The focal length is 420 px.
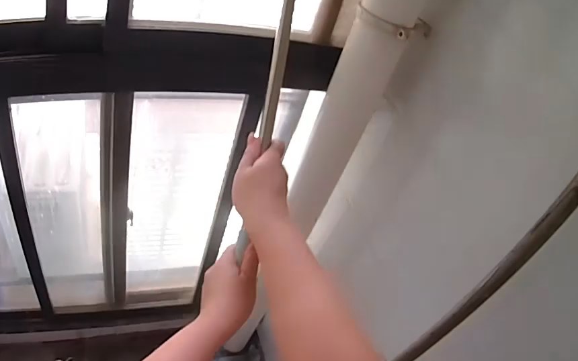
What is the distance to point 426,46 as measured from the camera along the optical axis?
2.793 feet

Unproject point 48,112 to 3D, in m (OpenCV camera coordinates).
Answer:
(-1.066, -0.333, 1.637)

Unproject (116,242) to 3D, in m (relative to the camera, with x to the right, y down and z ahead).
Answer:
(-0.510, 0.181, 1.153)

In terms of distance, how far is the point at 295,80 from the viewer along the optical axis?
2189 mm

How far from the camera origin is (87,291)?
1.353 m

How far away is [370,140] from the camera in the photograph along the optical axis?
42.12 inches

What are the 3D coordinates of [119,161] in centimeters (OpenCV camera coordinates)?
(-41.1, -5.1, 96.0)

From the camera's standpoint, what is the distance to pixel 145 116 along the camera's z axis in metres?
1.004

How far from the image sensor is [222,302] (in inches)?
18.50

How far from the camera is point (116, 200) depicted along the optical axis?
1045 millimetres

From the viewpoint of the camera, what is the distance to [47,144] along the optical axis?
149.6 centimetres

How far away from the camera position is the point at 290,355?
37.0 cm
